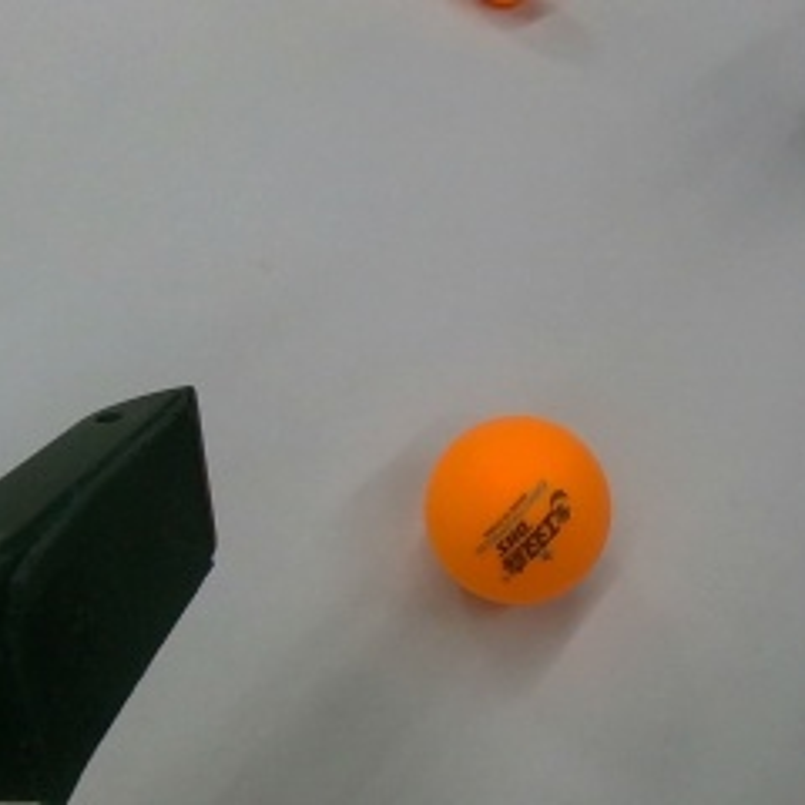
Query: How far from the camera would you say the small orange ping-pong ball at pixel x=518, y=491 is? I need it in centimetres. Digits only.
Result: 14.1
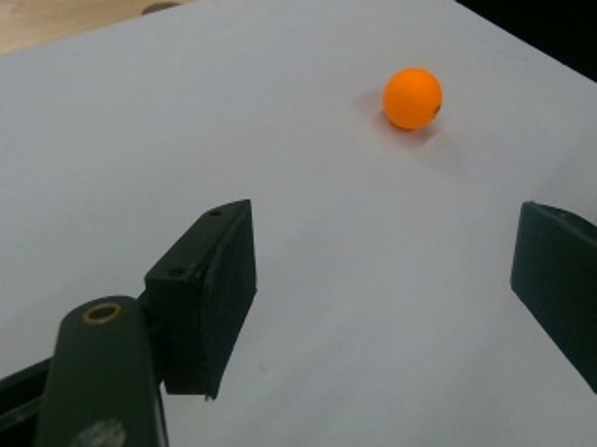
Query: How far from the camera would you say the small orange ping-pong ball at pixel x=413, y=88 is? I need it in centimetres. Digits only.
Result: 26.3
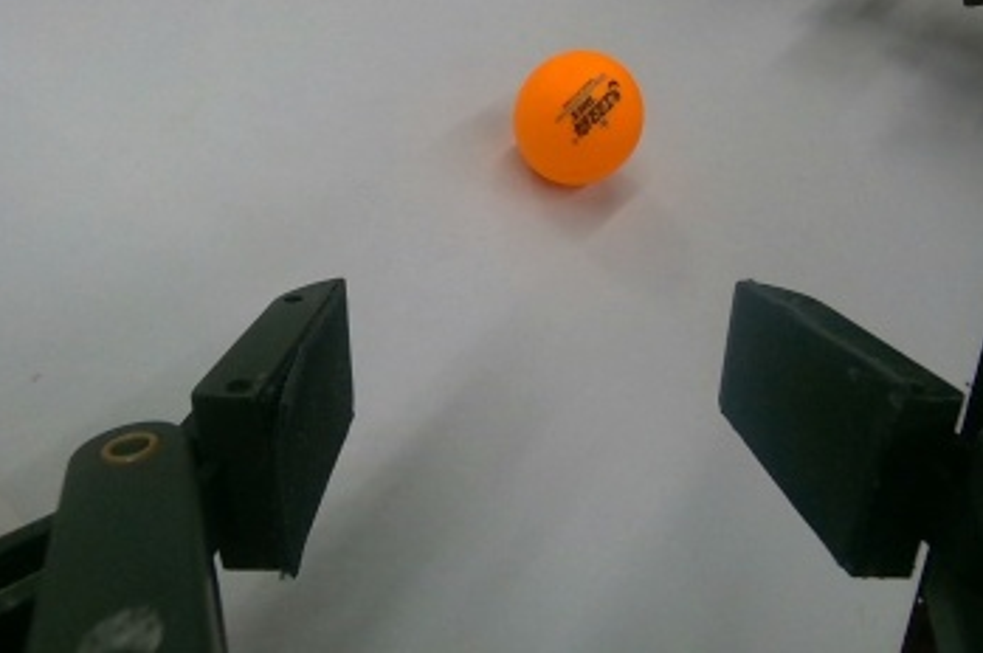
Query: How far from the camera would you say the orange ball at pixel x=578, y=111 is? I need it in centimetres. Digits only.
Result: 17.3
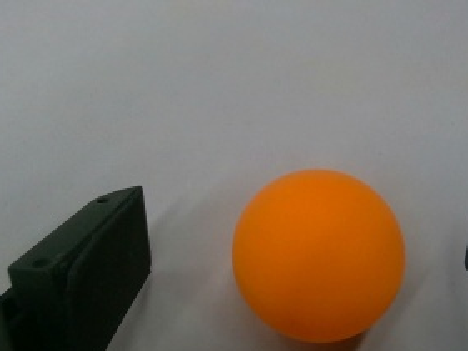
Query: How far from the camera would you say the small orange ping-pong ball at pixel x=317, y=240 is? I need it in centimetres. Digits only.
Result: 7.3
